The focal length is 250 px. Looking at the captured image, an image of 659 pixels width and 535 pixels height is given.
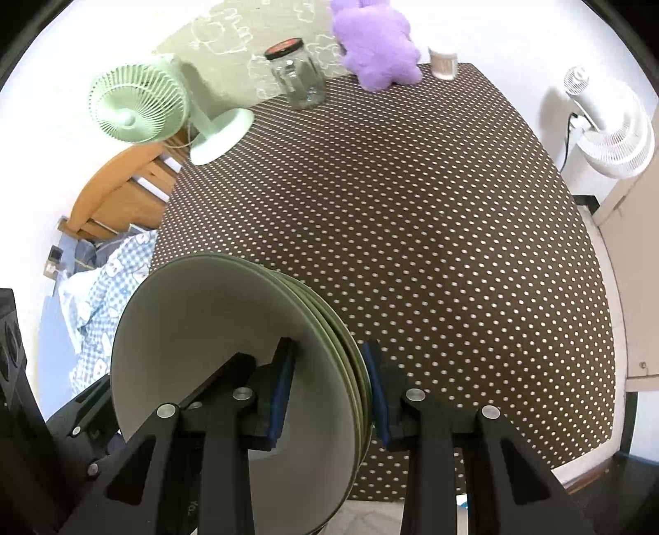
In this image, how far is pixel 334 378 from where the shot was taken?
76 millimetres

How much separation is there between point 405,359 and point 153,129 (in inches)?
19.89

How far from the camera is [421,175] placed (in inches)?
10.94

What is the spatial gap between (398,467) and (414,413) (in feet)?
0.61

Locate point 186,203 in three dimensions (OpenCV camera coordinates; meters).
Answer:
(-0.270, -0.151, 0.417)

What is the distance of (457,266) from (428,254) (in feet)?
0.11

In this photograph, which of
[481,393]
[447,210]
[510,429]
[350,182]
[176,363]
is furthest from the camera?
[350,182]

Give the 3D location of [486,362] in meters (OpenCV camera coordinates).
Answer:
(0.150, 0.076, 0.197)

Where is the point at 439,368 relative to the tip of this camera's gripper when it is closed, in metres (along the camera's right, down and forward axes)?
(0.103, 0.044, 0.082)

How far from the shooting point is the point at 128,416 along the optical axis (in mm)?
91

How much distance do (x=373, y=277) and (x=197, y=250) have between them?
0.904 ft

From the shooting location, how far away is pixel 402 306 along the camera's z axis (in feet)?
0.79

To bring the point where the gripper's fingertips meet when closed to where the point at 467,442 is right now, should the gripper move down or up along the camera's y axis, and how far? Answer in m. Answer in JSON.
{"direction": "down", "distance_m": 0.017}

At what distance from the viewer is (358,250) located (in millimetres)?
274

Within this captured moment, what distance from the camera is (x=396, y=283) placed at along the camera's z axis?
249 mm

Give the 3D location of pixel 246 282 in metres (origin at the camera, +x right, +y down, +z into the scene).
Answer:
(-0.032, 0.001, 0.097)

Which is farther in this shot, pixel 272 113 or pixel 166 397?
pixel 272 113

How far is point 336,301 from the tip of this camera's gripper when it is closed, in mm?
137

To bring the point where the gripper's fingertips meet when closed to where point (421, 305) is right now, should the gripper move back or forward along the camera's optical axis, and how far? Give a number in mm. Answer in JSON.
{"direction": "forward", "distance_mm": 106}

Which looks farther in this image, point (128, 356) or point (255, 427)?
point (128, 356)

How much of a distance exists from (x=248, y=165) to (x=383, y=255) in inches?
11.35

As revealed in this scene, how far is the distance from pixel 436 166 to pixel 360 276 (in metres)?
0.17

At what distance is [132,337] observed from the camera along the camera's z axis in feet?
0.33

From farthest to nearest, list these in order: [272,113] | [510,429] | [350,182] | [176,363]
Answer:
1. [272,113]
2. [350,182]
3. [176,363]
4. [510,429]

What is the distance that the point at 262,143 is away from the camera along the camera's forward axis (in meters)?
0.40

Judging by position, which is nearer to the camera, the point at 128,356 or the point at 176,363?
the point at 128,356

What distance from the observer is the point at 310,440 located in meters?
0.10
